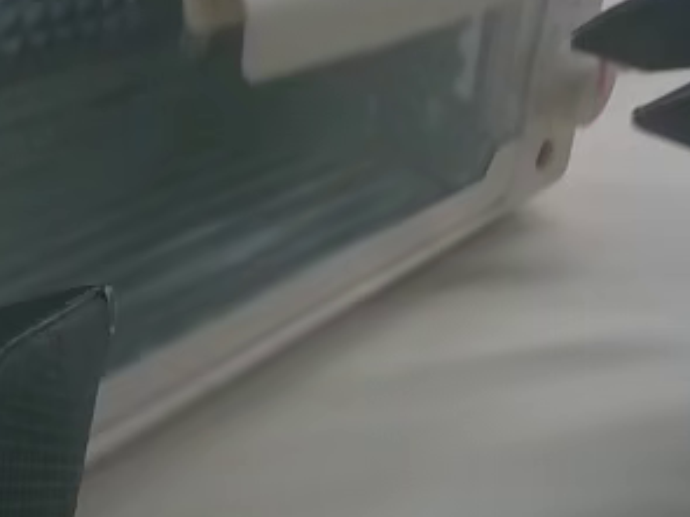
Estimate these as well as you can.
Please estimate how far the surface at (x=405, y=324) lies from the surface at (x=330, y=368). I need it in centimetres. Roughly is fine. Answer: 4cm
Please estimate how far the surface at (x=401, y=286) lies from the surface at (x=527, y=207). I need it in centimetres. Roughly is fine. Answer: 9cm
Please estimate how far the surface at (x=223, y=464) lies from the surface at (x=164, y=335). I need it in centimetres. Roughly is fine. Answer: 5cm
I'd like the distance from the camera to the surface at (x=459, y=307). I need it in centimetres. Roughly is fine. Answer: 36cm
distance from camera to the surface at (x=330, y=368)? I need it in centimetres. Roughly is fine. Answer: 32cm
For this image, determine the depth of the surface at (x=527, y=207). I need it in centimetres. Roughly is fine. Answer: 42cm
